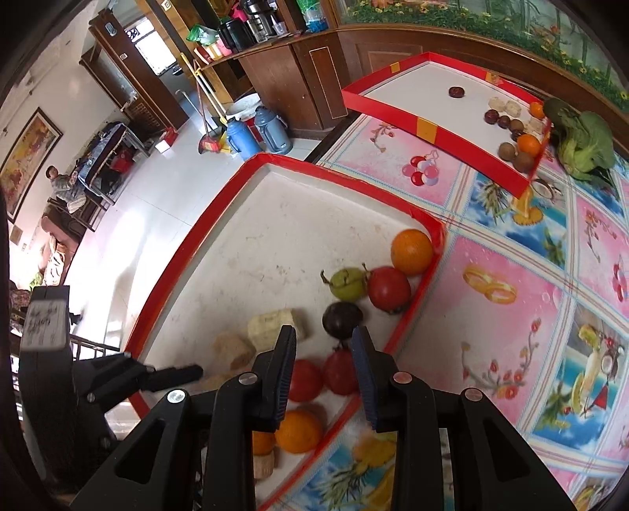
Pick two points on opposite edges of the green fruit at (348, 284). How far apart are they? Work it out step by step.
Physical size ≈ 2.9 cm
Opposite edges: (327, 284), (366, 284)
Apparent size = 366 − 327 = 39 px
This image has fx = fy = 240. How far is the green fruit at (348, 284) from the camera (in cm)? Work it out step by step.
Depth = focal length × physical size / apparent size = 240 × 2.9 / 39 = 17.8 cm
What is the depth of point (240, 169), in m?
0.226
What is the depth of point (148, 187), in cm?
198.7
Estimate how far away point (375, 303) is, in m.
0.168
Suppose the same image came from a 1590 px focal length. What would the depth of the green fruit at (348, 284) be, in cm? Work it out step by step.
Depth = focal length × physical size / apparent size = 1590 × 2.9 / 39 = 118.2 cm
